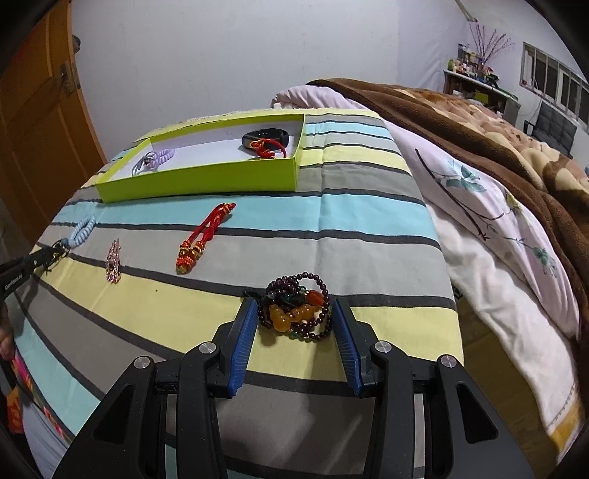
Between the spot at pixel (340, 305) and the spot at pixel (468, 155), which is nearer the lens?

spot at pixel (340, 305)

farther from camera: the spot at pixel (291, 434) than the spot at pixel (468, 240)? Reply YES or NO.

NO

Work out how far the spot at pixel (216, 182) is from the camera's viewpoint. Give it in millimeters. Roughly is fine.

203

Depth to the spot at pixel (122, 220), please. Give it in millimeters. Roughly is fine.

205

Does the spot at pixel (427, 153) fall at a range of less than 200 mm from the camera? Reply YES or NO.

NO

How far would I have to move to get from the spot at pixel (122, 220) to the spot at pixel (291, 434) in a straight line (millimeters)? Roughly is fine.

260

